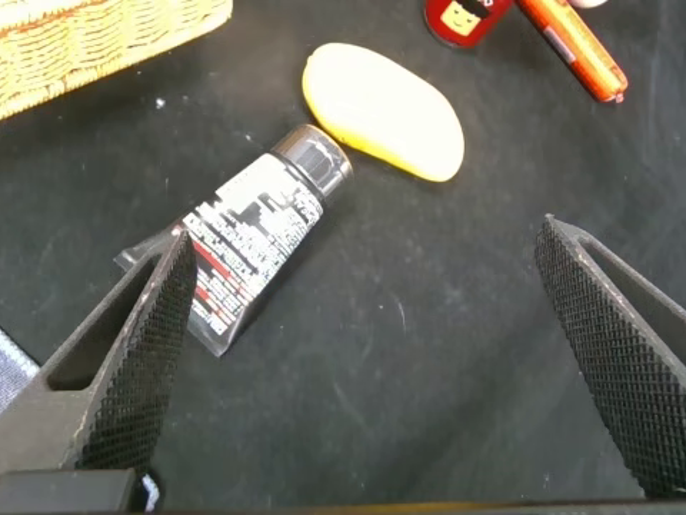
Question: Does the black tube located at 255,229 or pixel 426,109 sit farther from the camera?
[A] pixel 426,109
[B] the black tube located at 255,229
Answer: [A]

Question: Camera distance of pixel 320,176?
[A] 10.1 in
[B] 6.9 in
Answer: [A]

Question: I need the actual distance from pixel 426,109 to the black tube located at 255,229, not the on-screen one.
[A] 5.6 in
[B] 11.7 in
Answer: [A]

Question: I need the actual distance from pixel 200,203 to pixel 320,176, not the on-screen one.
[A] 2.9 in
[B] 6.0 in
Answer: [A]

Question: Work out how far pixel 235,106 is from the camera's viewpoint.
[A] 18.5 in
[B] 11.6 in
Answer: [B]

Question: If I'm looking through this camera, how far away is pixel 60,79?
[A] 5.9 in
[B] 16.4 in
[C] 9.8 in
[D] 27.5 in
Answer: [C]

